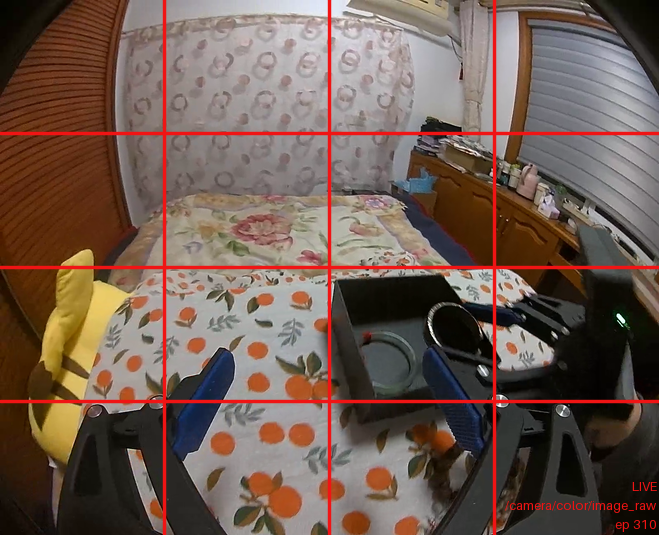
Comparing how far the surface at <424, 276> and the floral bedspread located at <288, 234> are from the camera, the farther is the floral bedspread located at <288, 234>.
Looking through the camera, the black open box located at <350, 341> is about 20 centimeters away.
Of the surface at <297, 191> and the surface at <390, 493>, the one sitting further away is the surface at <297, 191>.
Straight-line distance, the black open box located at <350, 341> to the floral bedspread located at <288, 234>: 86 centimeters.
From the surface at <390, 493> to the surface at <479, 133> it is 236 centimeters.
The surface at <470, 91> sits 142 centimeters from the camera.
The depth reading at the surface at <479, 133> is 159 centimeters.
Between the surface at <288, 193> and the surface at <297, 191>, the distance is 8 centimeters.
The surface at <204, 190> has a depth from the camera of 175 centimeters.
